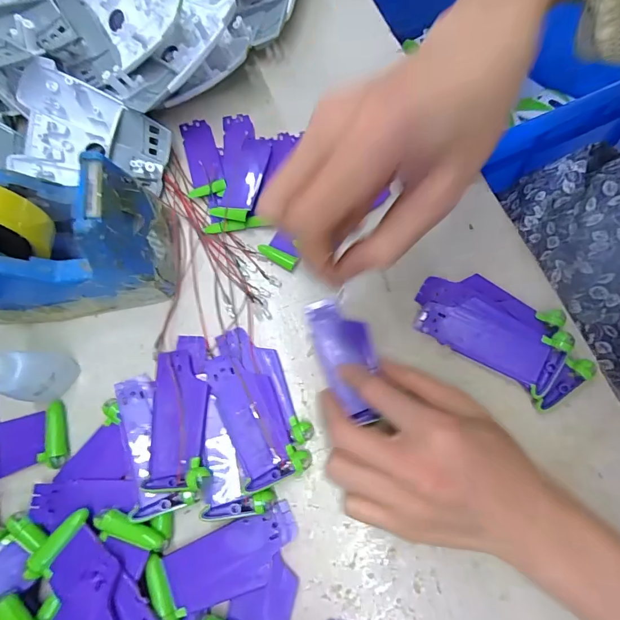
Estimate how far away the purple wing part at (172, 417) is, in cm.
26.2
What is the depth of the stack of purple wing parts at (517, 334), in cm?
26.5
